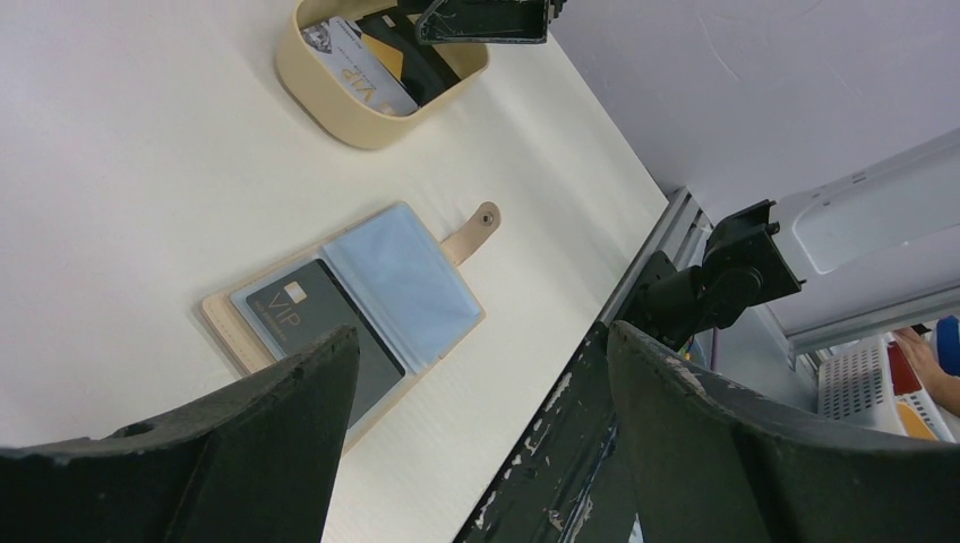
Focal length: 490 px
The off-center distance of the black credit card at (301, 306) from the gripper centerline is 9.8 centimeters to the left.
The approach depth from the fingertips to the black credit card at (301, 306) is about 7.4 centimeters.
